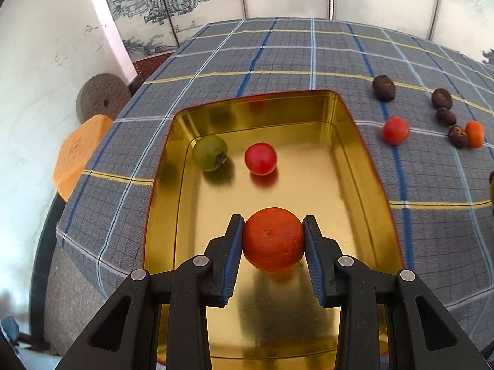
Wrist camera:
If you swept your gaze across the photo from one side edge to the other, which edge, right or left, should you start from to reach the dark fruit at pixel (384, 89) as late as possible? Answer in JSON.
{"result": "left"}
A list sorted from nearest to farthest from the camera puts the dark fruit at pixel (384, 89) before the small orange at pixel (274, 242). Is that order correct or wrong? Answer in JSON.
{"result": "wrong"}
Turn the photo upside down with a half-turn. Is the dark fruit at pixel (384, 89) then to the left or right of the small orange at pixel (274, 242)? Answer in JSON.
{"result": "left"}
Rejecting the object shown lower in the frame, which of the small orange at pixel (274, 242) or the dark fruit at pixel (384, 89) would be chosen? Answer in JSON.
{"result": "the dark fruit"}
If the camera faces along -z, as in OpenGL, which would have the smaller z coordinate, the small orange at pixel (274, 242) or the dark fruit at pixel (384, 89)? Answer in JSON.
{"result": "the dark fruit"}
